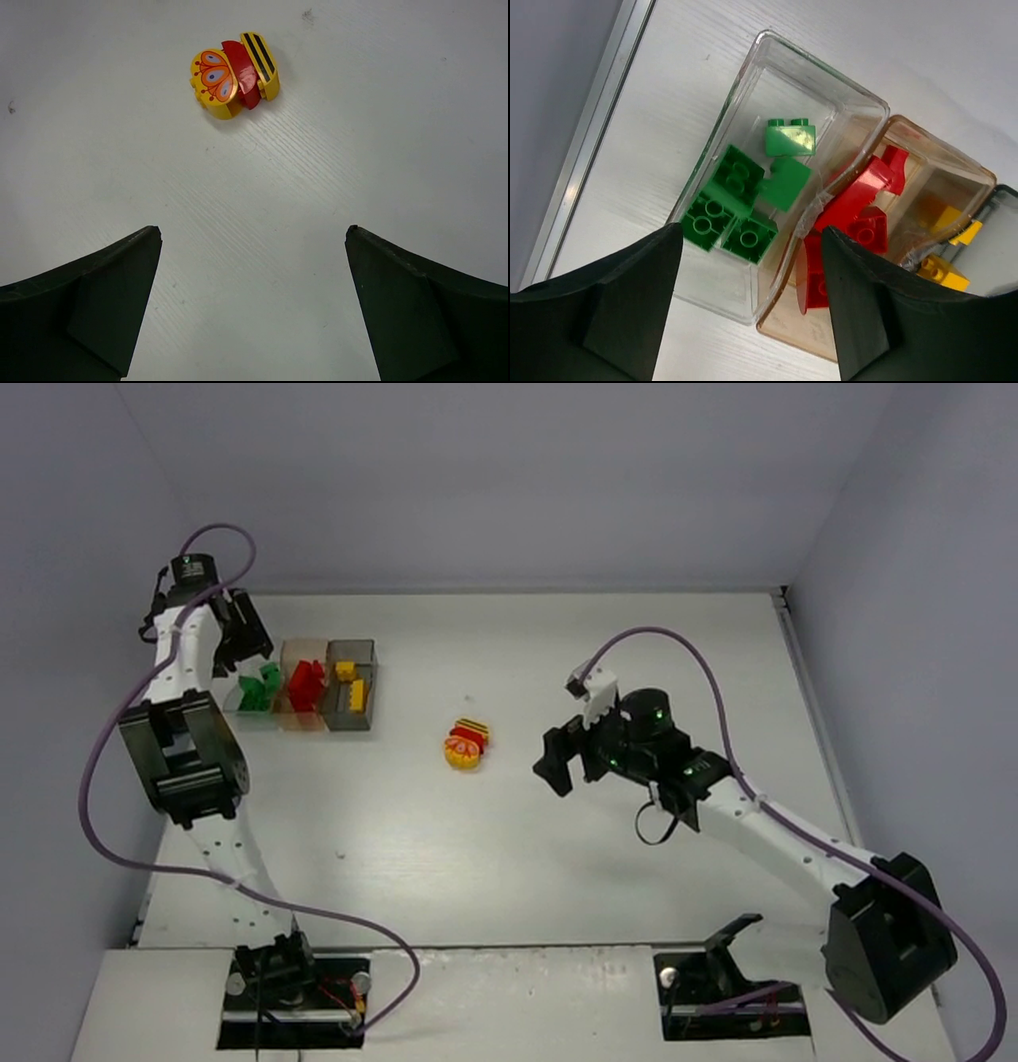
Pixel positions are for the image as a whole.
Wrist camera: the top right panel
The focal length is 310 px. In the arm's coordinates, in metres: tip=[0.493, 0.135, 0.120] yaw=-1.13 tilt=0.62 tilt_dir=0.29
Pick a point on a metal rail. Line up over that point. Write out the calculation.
Metal rail: pixel (590, 143)
Where the gripper would land: (743, 199)
Error right in the image ≈ -0.110 m
Error up in the image ≈ 0.033 m
Image right, in the arm's axes = (cos(yaw), sin(yaw)) = (cos(-1.13), sin(-1.13)) = (0.427, -0.904)
Image up, in the arm's axes = (-sin(yaw), cos(yaw)) = (0.904, 0.427)
Move = error right · image right + error up · image up = -0.110 · (0.427, -0.904) + 0.033 · (0.904, 0.427) = (-0.017, 0.114) m
Target = tip + move = (0.493, 0.135) + (-0.017, 0.114) = (0.476, 0.249) m
Distance to move = √((-0.017)² + 0.114²) = 0.115 m
Lined up already (within 0.02 m)? 0.115 ≥ 0.02, so no
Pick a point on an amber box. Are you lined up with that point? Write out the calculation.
Amber box: pixel (954, 163)
Where the gripper would land: (743, 199)
Error right in the image ≈ 0.128 m
Error up in the image ≈ 0.026 m
Image right, in the arm's axes = (cos(yaw), sin(yaw)) = (cos(-1.13), sin(-1.13)) = (0.427, -0.904)
Image up, in the arm's axes = (-sin(yaw), cos(yaw)) = (0.904, 0.427)
Move = error right · image right + error up · image up = 0.128 · (0.427, -0.904) + 0.026 · (0.904, 0.427) = (0.078, -0.105) m
Target = tip + move = (0.493, 0.135) + (0.078, -0.105) = (0.571, 0.030) m
Distance to move = √(0.078² + (-0.105)²) = 0.131 m
Lined up (within 0.02 m)? 0.131 ≥ 0.02, so no
